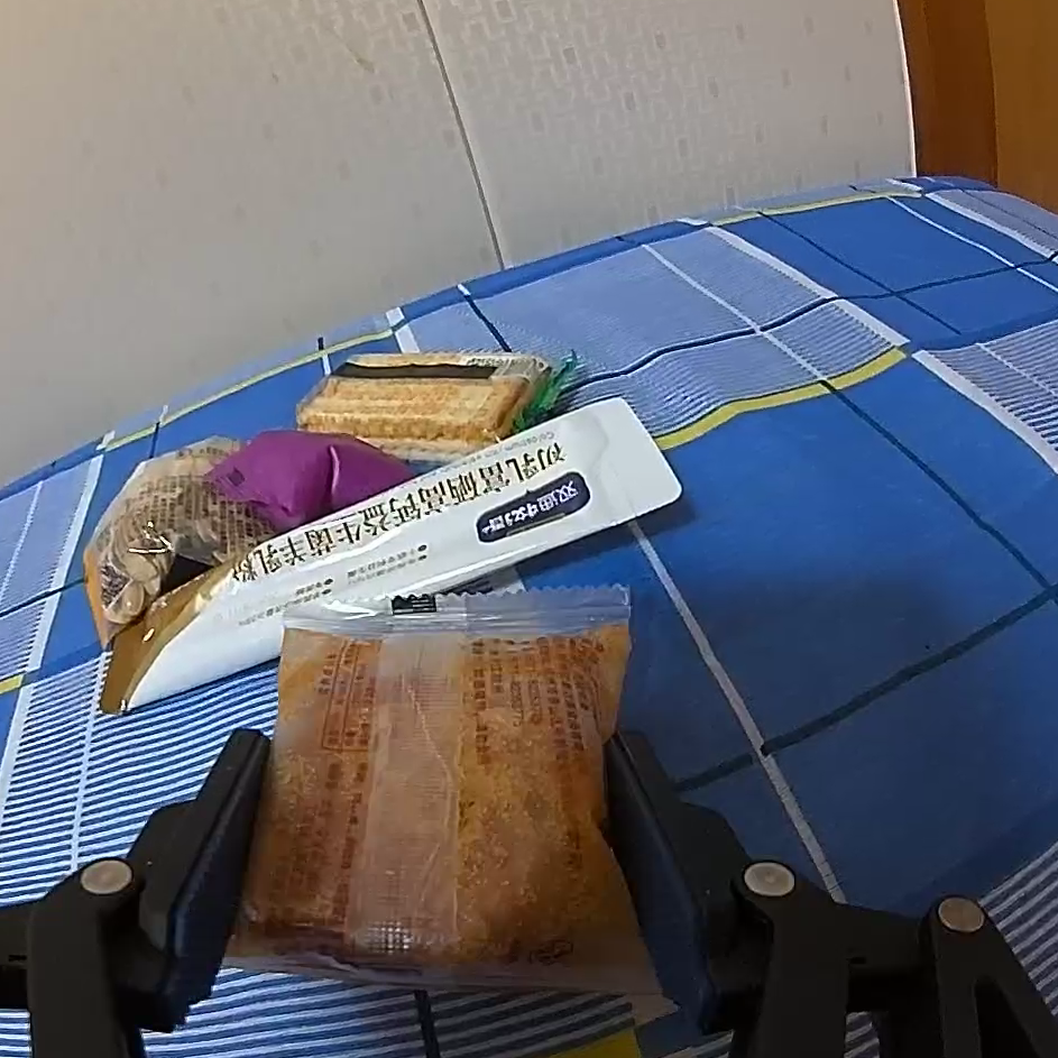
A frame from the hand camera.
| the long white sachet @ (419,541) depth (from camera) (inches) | 7 |
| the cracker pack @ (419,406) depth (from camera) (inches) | 9 |
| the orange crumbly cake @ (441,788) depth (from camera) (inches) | 4 |
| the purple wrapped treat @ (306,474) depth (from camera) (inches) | 7 |
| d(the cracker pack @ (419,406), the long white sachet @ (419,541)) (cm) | 7 |
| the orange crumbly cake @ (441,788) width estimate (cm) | 5 |
